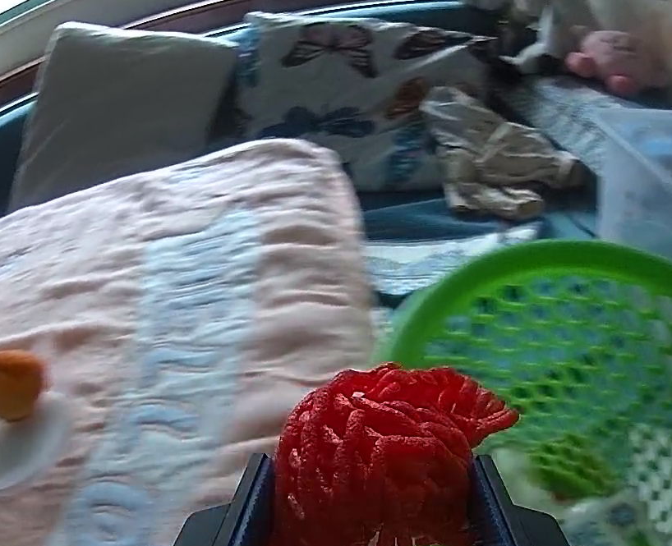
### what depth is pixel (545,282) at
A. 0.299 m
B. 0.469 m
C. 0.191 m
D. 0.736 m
A

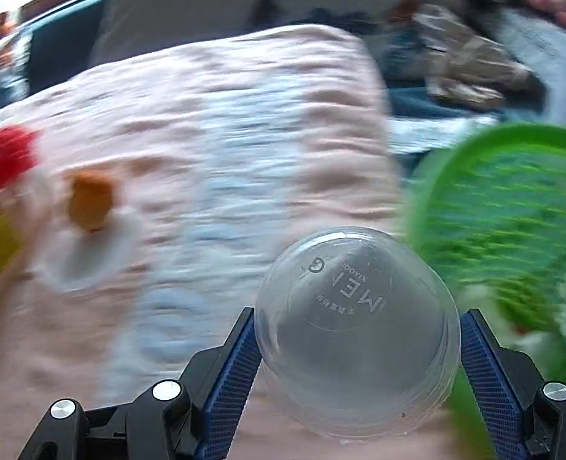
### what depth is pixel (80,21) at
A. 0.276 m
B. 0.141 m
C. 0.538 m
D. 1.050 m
D

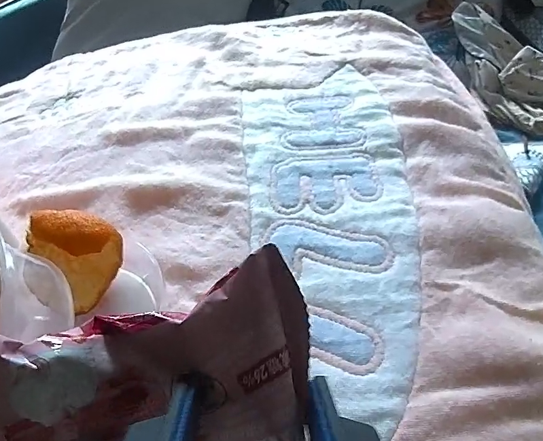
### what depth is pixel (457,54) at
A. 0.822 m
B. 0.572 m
A

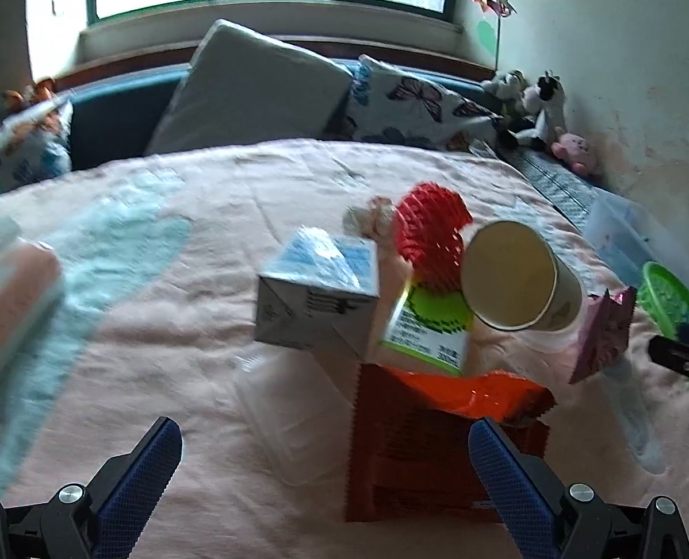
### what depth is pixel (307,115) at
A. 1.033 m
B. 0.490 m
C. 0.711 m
A

